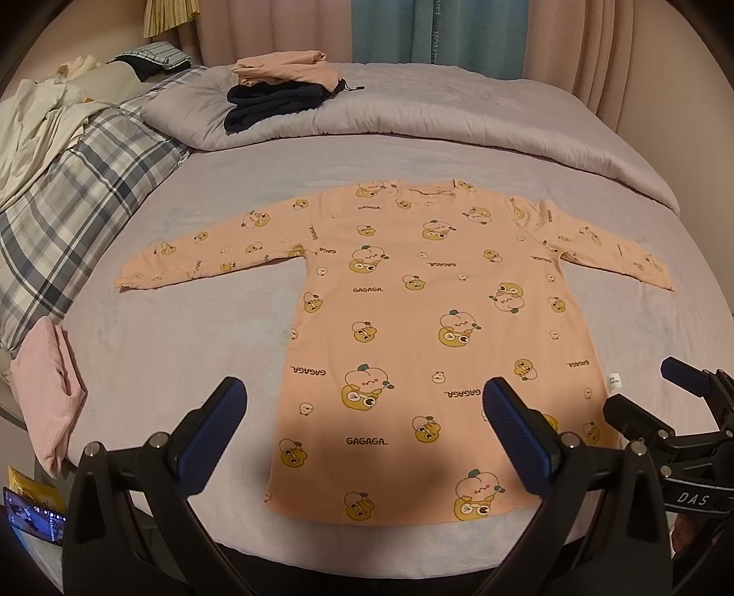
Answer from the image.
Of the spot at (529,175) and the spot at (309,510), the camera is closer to the spot at (309,510).
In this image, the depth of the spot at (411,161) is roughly 19.1in.
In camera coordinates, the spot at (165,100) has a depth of 18.4in.
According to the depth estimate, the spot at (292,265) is 13.3in from the camera.
